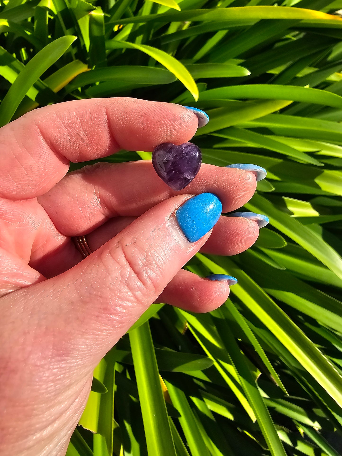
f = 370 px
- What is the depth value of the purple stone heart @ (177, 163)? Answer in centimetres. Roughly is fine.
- 12 cm
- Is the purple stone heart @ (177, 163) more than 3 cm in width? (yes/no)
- No
